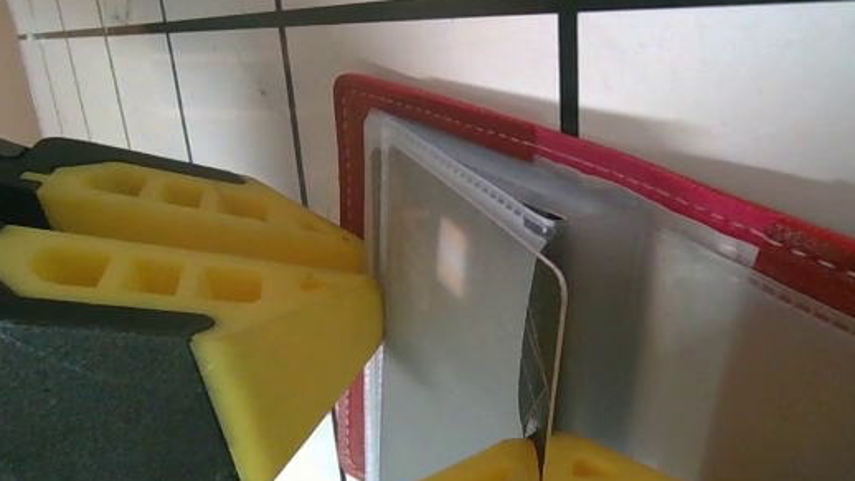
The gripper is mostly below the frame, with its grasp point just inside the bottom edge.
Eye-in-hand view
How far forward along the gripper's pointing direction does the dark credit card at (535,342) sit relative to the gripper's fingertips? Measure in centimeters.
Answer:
About 0.6 centimeters
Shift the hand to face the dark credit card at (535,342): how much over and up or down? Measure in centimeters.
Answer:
Left 0.1 centimeters; up 1.9 centimeters
